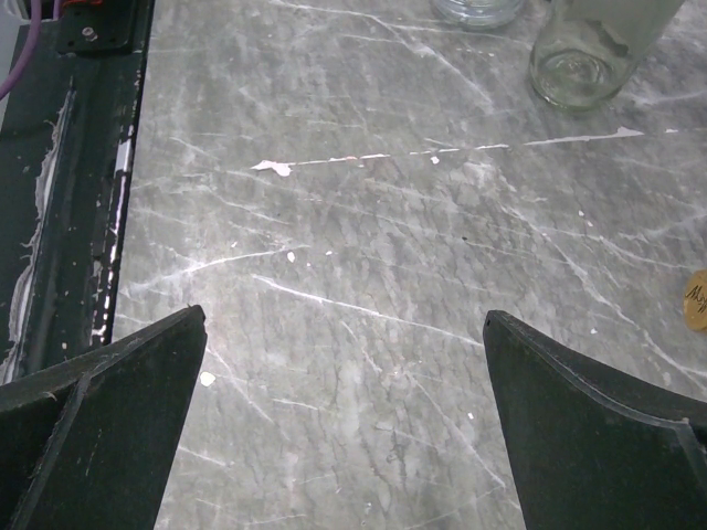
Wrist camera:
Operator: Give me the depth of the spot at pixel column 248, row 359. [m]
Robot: The depth is 0.340 metres.
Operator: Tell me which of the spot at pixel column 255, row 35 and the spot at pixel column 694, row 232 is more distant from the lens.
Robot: The spot at pixel column 255, row 35.
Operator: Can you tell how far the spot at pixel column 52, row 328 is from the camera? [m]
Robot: The spot at pixel column 52, row 328 sits about 0.355 metres away.
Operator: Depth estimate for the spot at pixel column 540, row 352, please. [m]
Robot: Maybe 0.104 metres.
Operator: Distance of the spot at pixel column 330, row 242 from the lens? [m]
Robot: 0.371 metres.
